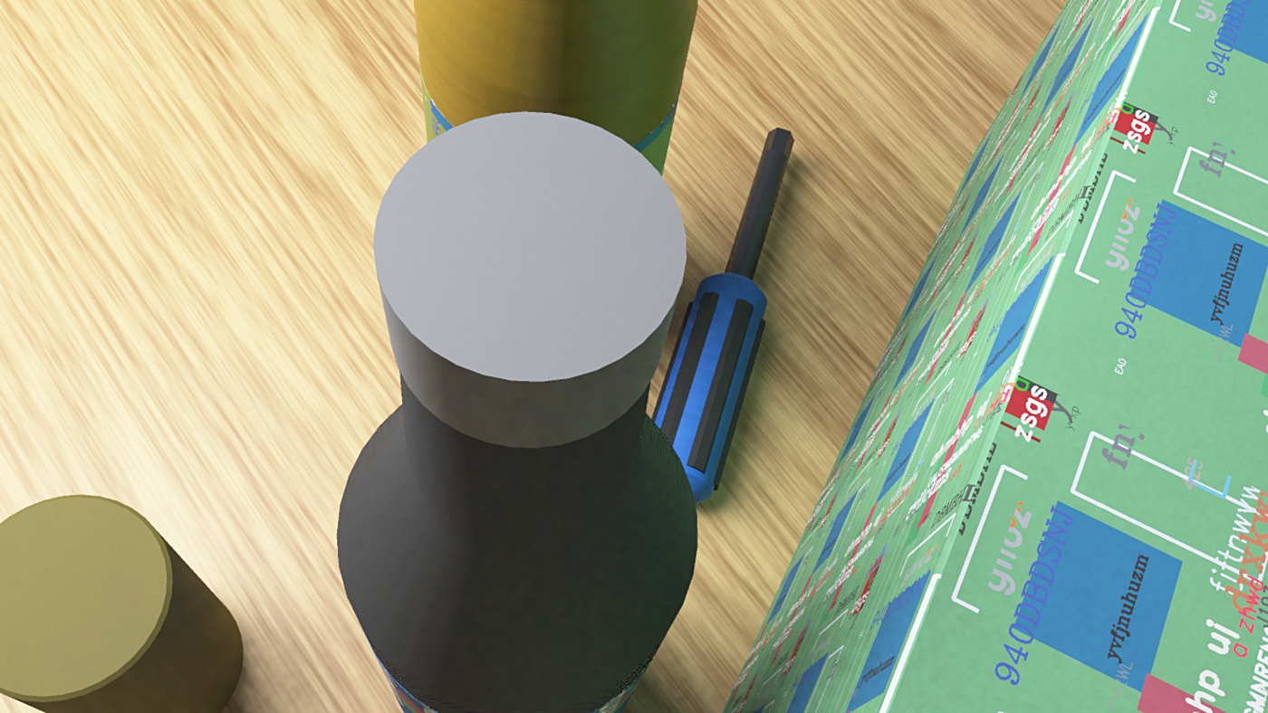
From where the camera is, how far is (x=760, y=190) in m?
0.378

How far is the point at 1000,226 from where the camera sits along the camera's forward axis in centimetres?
24.5

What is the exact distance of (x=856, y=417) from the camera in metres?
0.360

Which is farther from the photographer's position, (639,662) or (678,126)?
(678,126)

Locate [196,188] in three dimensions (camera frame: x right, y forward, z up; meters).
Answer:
(-0.139, 0.376, 0.053)

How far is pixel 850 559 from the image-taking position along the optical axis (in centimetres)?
22.3

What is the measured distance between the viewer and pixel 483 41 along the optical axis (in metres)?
0.230

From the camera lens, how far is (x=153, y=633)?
0.243m

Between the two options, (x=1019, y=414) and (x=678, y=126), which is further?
(x=678, y=126)

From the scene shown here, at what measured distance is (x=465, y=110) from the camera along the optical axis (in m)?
0.248

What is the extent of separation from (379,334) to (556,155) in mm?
253

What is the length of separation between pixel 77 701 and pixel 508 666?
118 millimetres

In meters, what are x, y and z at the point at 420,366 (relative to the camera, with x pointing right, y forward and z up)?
(-0.021, 0.114, -0.001)

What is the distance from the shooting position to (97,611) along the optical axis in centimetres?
24.4

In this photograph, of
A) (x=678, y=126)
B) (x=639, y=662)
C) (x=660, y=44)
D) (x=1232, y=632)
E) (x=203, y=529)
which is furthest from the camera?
(x=678, y=126)

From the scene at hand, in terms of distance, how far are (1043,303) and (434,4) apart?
0.443 feet

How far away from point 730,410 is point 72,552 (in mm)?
175
